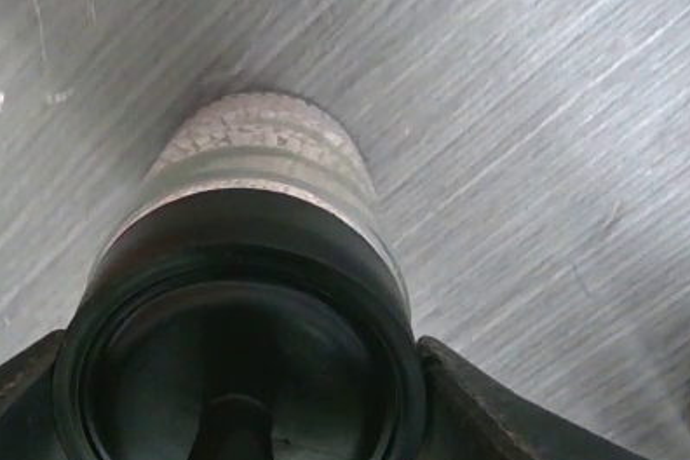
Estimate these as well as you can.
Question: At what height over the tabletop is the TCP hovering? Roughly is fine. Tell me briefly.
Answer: The fingertips are 8 cm off the tabletop.

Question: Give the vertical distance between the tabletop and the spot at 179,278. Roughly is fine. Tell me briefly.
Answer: The spot at 179,278 is 11 cm above the tabletop.

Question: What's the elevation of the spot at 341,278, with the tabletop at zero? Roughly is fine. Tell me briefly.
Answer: Measured up from the tabletop, the spot at 341,278 is at 11 cm.

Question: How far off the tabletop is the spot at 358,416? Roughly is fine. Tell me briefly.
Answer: Measured up from the tabletop, the spot at 358,416 is at 11 cm.

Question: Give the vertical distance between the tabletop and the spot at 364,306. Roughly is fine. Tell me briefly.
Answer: Relative to the tabletop, the height of the spot at 364,306 is 11 cm.

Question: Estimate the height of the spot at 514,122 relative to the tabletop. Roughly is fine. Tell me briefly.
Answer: Measured up from the tabletop, the spot at 514,122 is at 0 cm.

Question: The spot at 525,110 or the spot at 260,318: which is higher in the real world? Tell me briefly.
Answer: Of the spot at 525,110 and the spot at 260,318, the spot at 260,318 is higher.

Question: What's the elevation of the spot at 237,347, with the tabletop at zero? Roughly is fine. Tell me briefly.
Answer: Measured up from the tabletop, the spot at 237,347 is at 11 cm.

